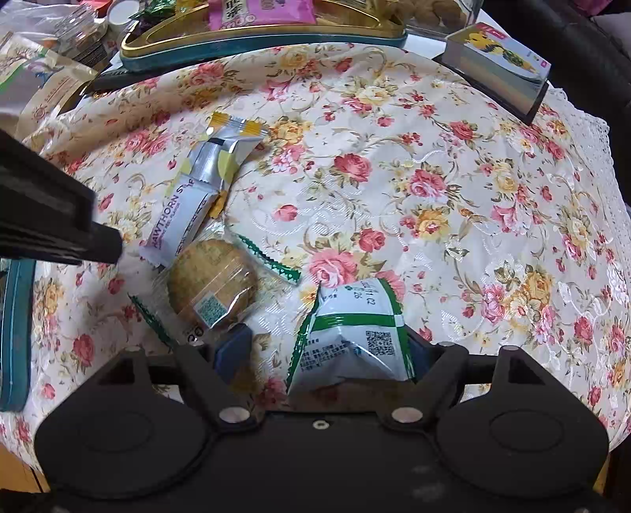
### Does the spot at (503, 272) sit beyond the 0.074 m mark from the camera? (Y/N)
Y.

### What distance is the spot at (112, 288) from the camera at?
0.166 m.

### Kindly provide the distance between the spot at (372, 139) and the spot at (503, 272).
0.133 m.

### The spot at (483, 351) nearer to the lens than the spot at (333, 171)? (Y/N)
Y.

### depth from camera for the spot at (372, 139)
0.204 m.

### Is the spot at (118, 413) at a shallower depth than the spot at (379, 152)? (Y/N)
Y.

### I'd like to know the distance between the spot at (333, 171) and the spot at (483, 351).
0.152 m.

